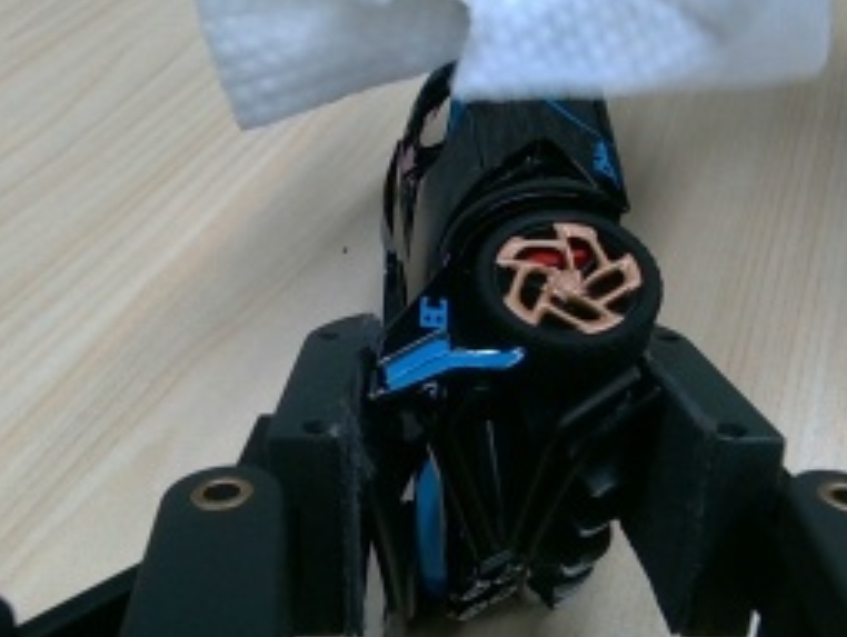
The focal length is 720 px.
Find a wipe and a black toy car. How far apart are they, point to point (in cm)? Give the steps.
Wipe: pixel (341, 8), depth ≈ 12.0 cm
Black toy car: pixel (521, 285), depth ≈ 8.3 cm
Difference across the image ≈ 5.4 cm
Depth difference = 12.0 − 8.3 = 3.7 cm
Total distance = √(difference across the image² + depth difference²) = √(5.4² + 3.7²) = 6.5 cm
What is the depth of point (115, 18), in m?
0.269
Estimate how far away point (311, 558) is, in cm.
7.5
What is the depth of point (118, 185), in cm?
20.3
